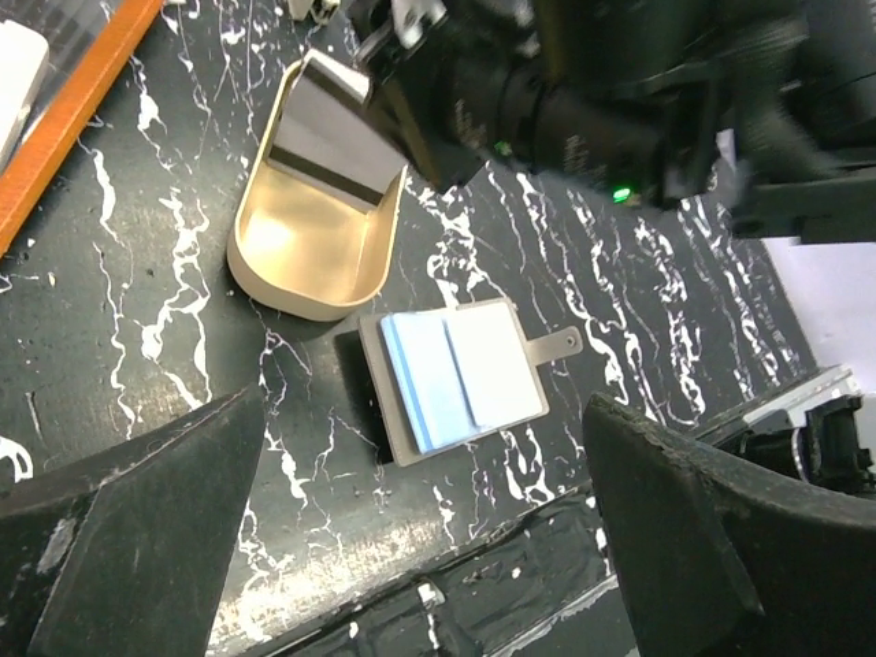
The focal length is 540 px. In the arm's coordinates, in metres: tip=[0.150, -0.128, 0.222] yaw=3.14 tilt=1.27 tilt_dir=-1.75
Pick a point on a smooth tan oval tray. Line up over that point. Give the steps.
Smooth tan oval tray: at (311, 238)
Spot straight below the gripper: (253, 467)
Offset right in the picture ≈ 0.022 m
Offset up in the picture ≈ 0.161 m
Picture right, in the arm's axes = (cos(yaw), sin(yaw)) = (cos(3.14), sin(3.14)) = (-1.000, 0.002)
Picture up, in the arm's axes = (-sin(yaw), cos(yaw)) = (-0.002, -1.000)
Move = offset right × picture right + offset up × picture up = 0.022 × (-1.000, 0.002) + 0.161 × (-0.002, -1.000) = (-0.022, -0.161) m
Goal = tip + move = (0.150, -0.128) + (-0.022, -0.161) = (0.128, -0.289) m
Length of the move = √((-0.022)² + (-0.161)²) = 0.162 m
Lined up before the move (within 0.02 m)? 0.162 ≥ 0.02, so no
